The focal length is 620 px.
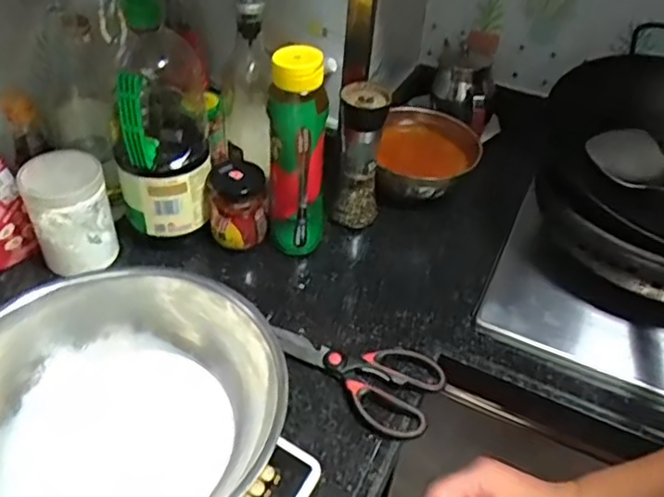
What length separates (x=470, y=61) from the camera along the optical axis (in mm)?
970

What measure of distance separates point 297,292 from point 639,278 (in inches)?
14.66

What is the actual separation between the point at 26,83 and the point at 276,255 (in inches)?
14.27

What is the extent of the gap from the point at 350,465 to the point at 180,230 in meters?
0.347

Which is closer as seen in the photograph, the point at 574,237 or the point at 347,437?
the point at 347,437

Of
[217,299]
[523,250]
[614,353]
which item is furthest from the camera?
[523,250]

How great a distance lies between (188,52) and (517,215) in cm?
43.1

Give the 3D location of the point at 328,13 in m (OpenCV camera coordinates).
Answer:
(-0.004, -0.303, 0.791)

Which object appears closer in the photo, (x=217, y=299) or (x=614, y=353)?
(x=217, y=299)

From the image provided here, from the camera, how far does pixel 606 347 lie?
2.195 ft

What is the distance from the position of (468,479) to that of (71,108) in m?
0.575

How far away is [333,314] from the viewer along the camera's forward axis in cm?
69.8

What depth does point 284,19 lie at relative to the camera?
2.746ft

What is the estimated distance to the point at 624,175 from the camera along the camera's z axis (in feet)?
2.568

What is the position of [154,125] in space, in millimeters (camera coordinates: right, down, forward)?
(-196, -136, 685)

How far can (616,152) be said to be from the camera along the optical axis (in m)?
0.794

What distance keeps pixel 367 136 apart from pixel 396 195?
0.347 feet

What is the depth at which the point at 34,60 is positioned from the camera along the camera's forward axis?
72.4 centimetres

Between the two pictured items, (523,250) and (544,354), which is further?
(523,250)

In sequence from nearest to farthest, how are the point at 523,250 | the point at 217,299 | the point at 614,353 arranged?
the point at 217,299, the point at 614,353, the point at 523,250

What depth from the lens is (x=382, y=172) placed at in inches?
30.86

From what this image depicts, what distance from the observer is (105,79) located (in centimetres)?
70.8

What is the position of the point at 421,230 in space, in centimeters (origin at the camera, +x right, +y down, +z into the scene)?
(12.0, -2.4, 82.2)
